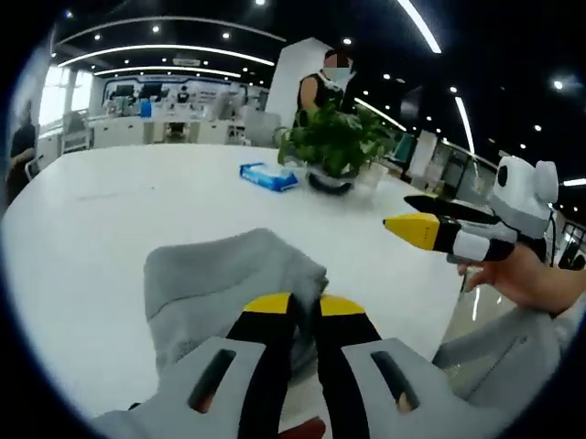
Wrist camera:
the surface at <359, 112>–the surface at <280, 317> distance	24.9 inches
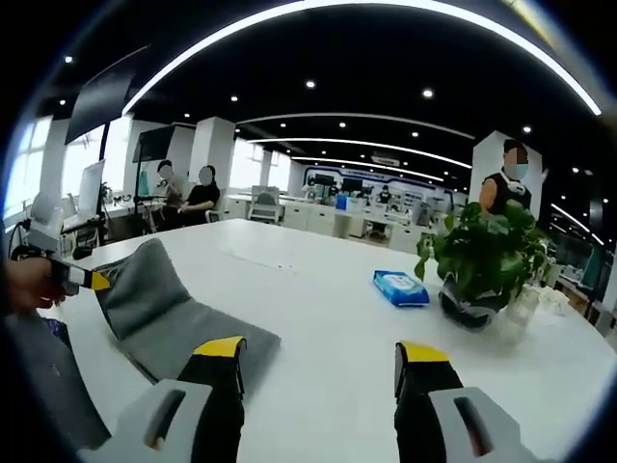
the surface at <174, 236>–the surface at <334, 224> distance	87.1 inches
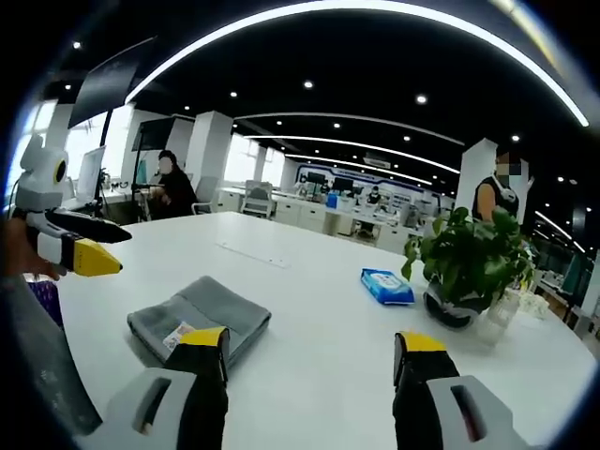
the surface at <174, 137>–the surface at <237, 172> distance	87.9 inches
